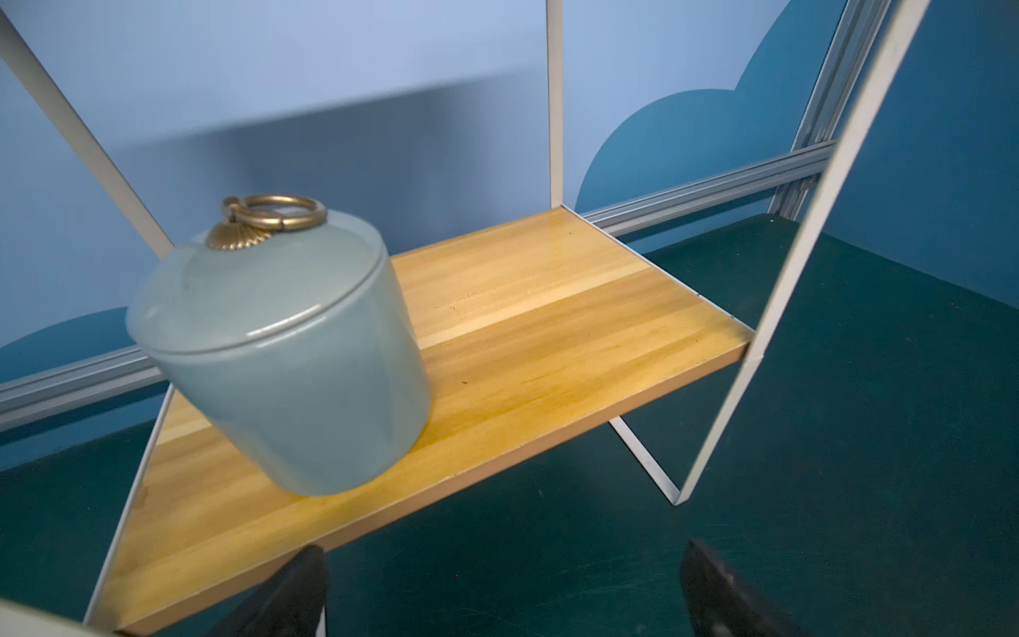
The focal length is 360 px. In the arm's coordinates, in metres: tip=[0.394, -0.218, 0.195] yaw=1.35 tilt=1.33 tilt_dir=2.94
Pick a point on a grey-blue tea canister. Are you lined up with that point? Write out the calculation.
Grey-blue tea canister: at (267, 315)
Where the gripper would land, going straight down: below the image
Gap right in the image ≈ -0.056 m
Gap up in the image ≈ 0.037 m
Image right, in the arm's axes = (cos(yaw), sin(yaw)) = (cos(1.35), sin(1.35)) = (0.219, 0.976)
Image up, in the arm's axes = (-sin(yaw), cos(yaw)) = (-0.976, 0.219)
Move = gap right × image right + gap up × image up = -0.056 × (0.219, 0.976) + 0.037 × (-0.976, 0.219) = (-0.048, -0.047) m
Goal = tip + move = (0.394, -0.218) + (-0.048, -0.047) = (0.346, -0.265) m
Distance to move = √((-0.048)² + (-0.047)²) = 0.067 m
Lined up (within 0.02 m)? 0.067 ≥ 0.02, so no
